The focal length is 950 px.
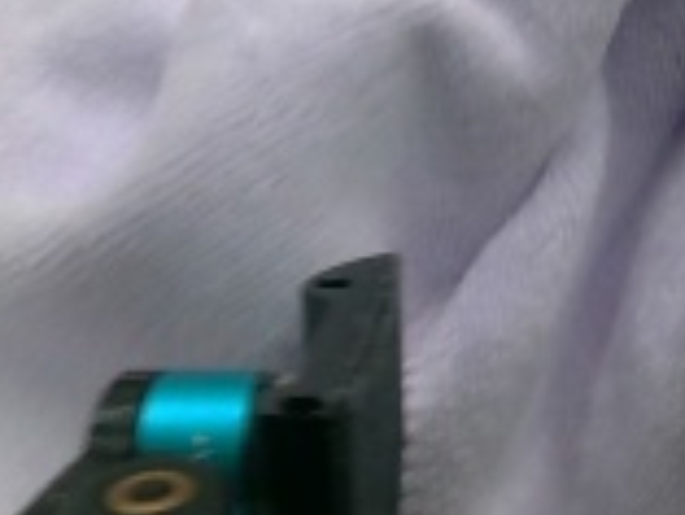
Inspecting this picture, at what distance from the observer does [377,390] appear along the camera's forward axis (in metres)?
0.082

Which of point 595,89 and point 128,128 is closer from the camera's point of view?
point 595,89

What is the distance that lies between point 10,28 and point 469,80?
4.59 inches

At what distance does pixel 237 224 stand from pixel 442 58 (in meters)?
0.029

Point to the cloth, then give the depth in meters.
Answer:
(582, 421), 0.109 meters

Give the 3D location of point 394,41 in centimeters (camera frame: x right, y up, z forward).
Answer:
(0.6, 2.4, 10.6)

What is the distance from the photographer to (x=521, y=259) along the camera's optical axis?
0.349 ft

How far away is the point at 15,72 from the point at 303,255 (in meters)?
0.099

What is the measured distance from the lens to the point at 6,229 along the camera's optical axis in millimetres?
136

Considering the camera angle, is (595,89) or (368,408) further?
(595,89)

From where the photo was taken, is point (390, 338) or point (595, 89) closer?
point (390, 338)

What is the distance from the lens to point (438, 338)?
0.105 metres

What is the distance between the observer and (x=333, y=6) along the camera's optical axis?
0.356 feet

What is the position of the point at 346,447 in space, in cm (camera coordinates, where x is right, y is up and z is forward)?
(0.1, -1.5, 7.4)

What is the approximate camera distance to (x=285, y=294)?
4.42 inches

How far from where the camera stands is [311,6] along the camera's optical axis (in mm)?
110

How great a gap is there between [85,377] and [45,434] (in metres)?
0.010

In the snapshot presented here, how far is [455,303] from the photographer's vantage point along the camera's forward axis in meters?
0.108
